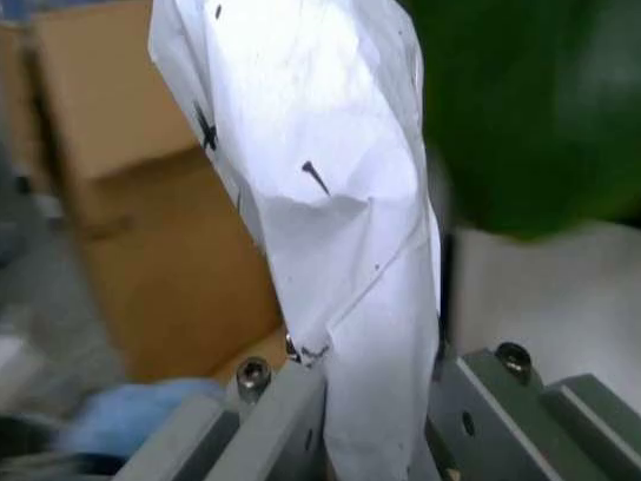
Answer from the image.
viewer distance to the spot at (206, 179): 685 mm
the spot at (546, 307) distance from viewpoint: 401 mm
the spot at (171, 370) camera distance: 734 mm
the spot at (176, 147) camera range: 572 mm
